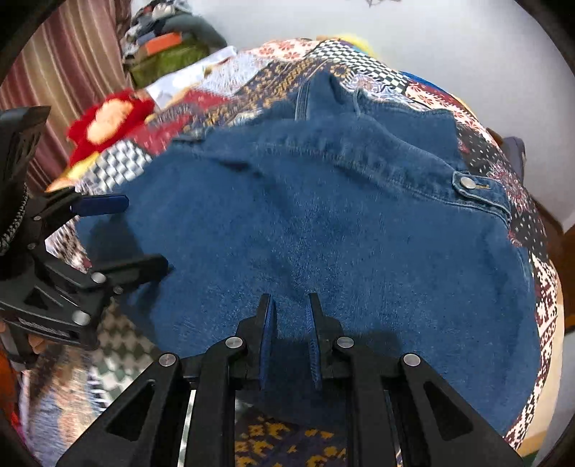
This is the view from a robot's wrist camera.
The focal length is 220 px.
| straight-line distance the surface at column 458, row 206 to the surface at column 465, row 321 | 0.090 m. |
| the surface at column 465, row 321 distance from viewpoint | 0.105 m. |
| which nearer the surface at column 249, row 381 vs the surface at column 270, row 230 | The surface at column 249, row 381. |
